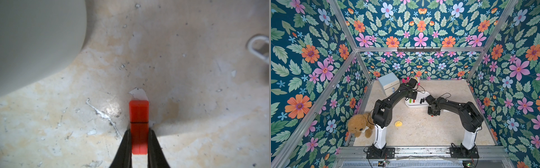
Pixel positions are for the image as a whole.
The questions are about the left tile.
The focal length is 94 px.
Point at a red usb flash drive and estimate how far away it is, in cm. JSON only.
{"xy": [139, 113], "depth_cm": 7.9}
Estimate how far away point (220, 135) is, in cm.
9.4
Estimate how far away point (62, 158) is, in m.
0.108
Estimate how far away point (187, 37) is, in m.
0.069
